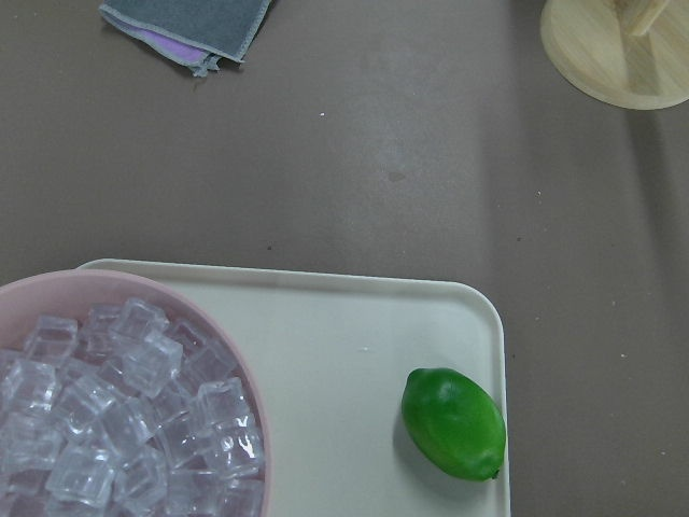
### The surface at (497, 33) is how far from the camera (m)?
Approximately 0.44 m.

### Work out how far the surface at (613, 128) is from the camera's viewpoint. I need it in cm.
The camera is 41 cm from the surface at (613, 128).

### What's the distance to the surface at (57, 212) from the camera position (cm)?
The surface at (57, 212) sits about 38 cm away.

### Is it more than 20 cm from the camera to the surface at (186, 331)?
Yes.

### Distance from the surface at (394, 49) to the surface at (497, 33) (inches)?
Straight line: 4 in.

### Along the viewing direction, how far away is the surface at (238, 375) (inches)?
It's about 10 in away.

